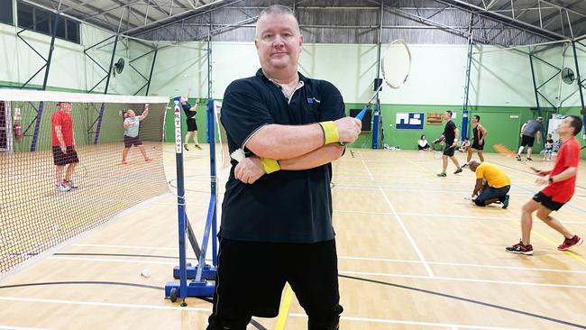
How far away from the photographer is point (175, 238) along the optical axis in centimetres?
580

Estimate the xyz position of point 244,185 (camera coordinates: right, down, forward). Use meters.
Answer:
(-0.23, 0.10, 1.80)

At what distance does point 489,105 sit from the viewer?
2322cm

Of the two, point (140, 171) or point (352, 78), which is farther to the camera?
point (352, 78)

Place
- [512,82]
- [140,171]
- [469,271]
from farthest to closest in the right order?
[512,82]
[140,171]
[469,271]

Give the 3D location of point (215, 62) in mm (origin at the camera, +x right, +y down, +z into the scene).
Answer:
(-5008, -6648, 24312)

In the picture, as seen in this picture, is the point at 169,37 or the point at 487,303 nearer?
the point at 487,303

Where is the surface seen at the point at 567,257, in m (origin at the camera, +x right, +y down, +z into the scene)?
(3.95, 1.33, 5.39)

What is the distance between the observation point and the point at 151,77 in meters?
25.0

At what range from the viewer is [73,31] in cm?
1889

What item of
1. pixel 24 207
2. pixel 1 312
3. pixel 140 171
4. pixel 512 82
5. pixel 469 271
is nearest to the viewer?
pixel 1 312

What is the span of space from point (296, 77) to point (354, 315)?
8.41 feet

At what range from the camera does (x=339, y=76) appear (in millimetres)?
23812

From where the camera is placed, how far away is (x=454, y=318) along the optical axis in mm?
3590

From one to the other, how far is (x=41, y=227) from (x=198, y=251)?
3.32 m

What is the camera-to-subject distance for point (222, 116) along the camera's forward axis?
6.19 ft

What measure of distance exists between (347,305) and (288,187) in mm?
2465

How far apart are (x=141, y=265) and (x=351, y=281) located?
260cm

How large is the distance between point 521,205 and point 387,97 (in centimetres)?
1606

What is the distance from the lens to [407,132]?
24047 millimetres

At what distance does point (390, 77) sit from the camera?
5391mm

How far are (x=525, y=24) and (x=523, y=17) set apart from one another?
947mm

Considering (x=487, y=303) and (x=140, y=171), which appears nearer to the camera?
(x=487, y=303)
